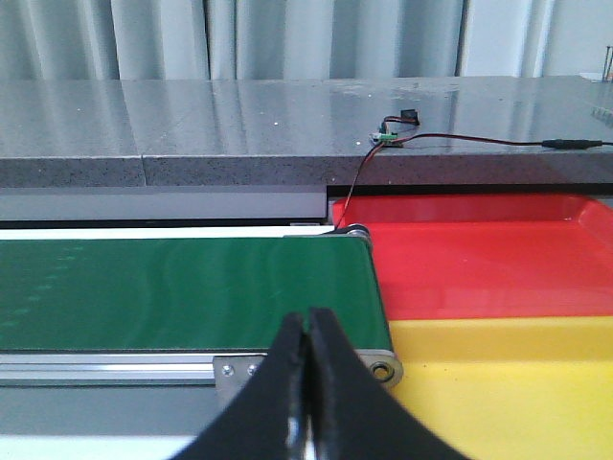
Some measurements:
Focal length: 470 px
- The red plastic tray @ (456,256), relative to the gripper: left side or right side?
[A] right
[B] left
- [A]
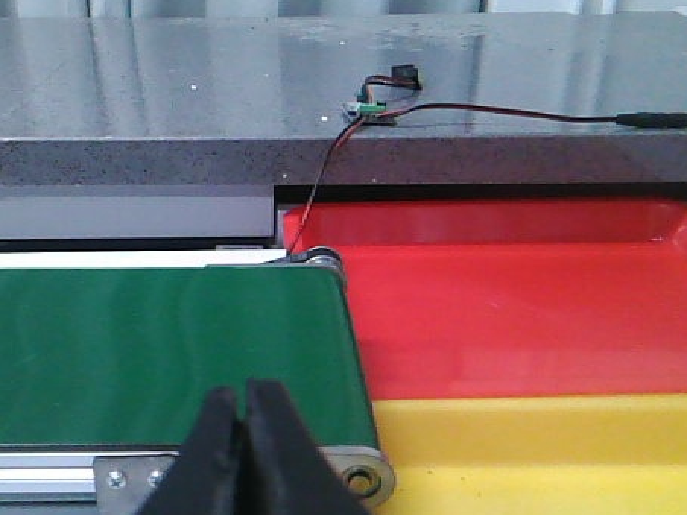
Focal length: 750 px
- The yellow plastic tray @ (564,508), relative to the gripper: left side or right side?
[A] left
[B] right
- [B]
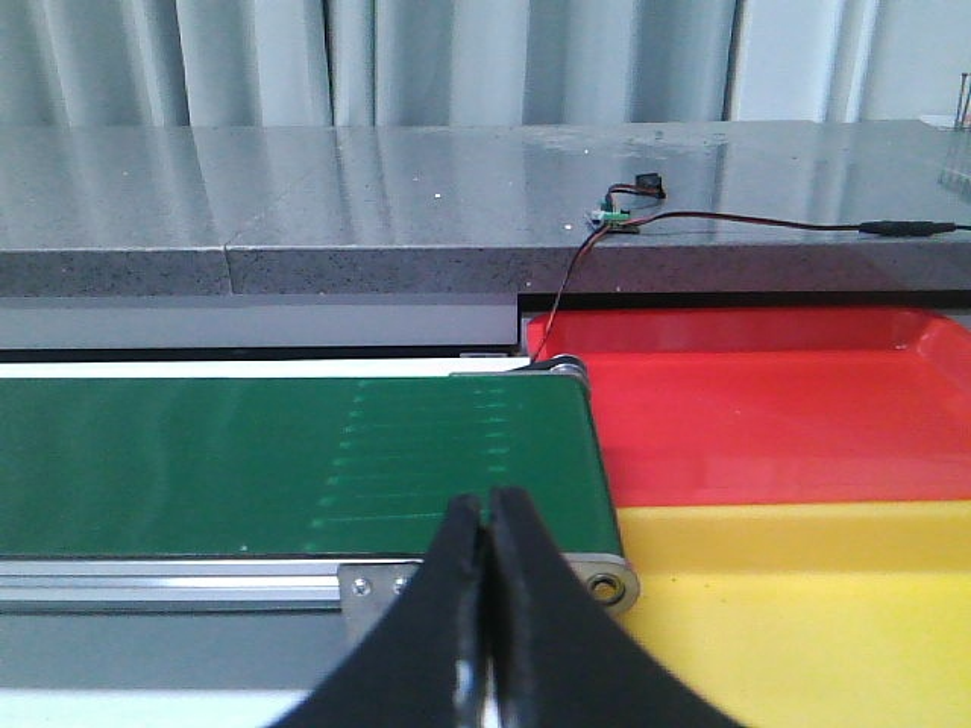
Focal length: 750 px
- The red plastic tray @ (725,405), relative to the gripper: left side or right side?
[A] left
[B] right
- [B]
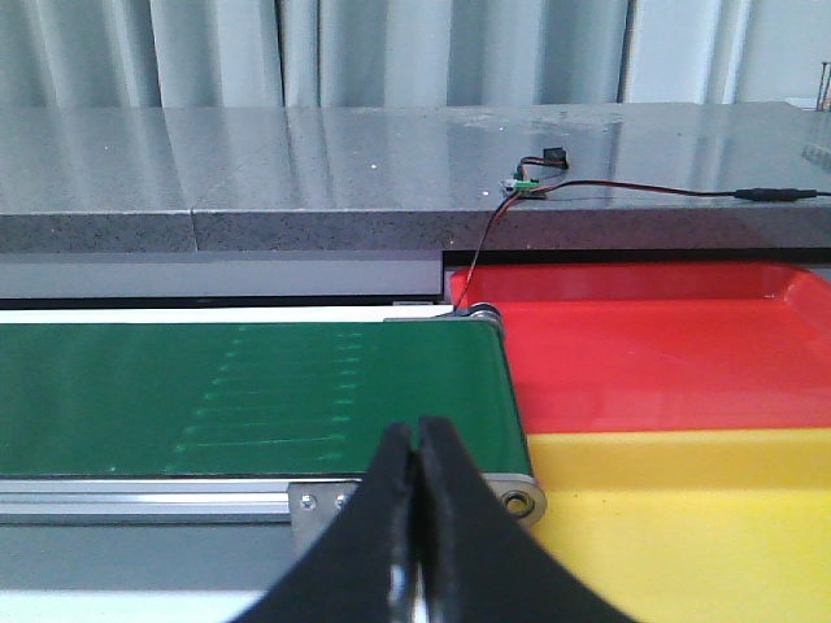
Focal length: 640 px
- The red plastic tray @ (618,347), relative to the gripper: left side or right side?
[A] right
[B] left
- [A]
